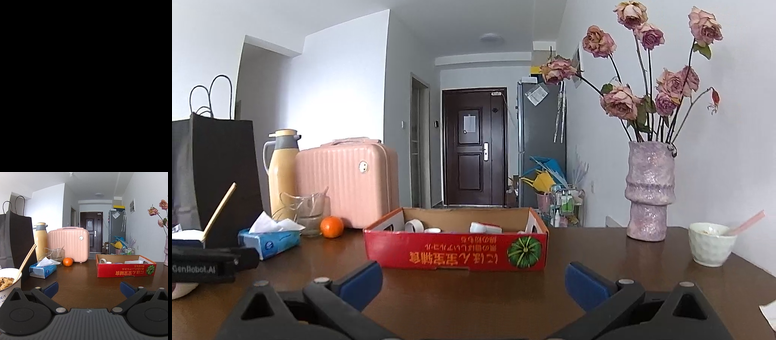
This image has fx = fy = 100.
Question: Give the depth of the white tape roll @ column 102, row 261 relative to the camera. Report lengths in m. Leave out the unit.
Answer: 0.63

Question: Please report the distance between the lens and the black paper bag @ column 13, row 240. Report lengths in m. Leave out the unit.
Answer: 0.32

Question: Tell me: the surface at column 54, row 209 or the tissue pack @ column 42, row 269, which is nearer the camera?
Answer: tissue pack @ column 42, row 269

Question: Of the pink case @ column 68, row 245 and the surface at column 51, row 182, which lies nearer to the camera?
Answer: pink case @ column 68, row 245

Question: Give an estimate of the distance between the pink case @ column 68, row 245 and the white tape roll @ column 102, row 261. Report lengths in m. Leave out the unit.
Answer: 0.25

